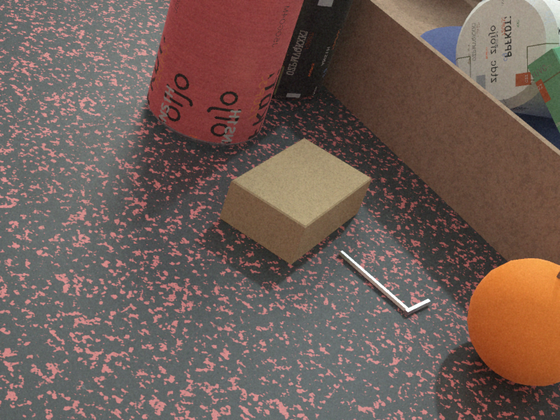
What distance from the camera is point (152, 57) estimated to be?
651mm

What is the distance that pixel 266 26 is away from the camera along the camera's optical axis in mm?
538

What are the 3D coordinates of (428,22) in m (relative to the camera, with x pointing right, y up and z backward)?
(0.129, 0.164, -0.845)

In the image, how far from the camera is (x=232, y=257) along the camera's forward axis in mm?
501

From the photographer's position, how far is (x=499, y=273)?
0.47 meters

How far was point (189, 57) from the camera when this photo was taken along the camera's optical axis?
0.55 metres

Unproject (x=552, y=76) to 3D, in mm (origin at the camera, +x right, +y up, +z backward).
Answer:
(174, 85, -616)

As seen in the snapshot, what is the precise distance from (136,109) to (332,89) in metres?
0.16

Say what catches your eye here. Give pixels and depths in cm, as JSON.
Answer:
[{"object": "box", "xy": [295, 199], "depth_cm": 51.3}]

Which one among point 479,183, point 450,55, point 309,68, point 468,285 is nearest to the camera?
point 468,285

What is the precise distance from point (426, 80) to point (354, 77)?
6.9cm

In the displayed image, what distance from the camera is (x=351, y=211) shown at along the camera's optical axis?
1.819ft

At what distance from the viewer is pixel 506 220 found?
1.880 ft

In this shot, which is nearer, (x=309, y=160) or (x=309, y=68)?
(x=309, y=160)

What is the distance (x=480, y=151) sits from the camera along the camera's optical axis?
0.58 meters

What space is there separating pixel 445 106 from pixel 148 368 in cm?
27.5

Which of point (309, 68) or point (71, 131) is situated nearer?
point (71, 131)

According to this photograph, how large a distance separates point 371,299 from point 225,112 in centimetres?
14.3
